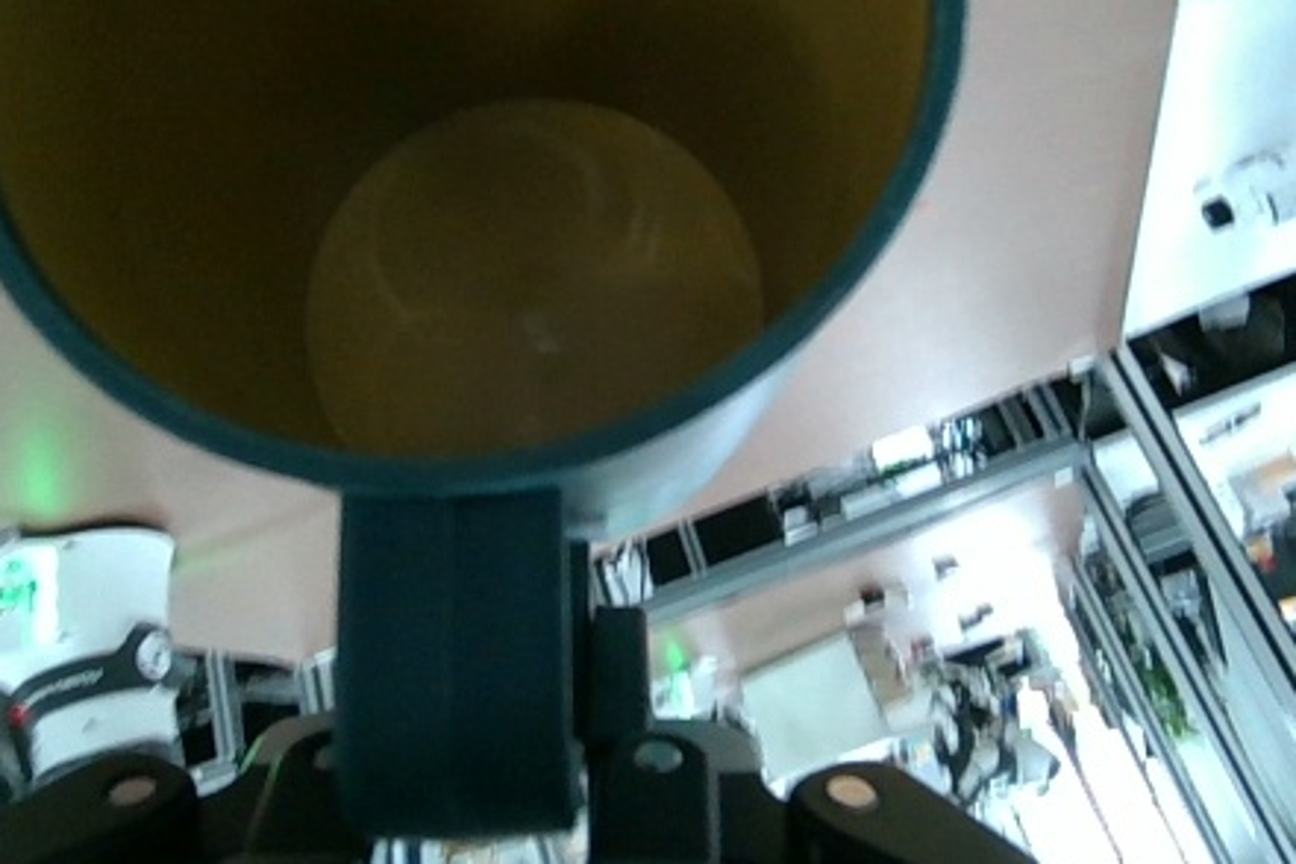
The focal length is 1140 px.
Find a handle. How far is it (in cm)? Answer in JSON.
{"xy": [451, 583], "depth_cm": 9.1}
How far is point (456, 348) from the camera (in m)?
0.162
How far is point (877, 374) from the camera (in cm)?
128.3
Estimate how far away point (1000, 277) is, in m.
1.139
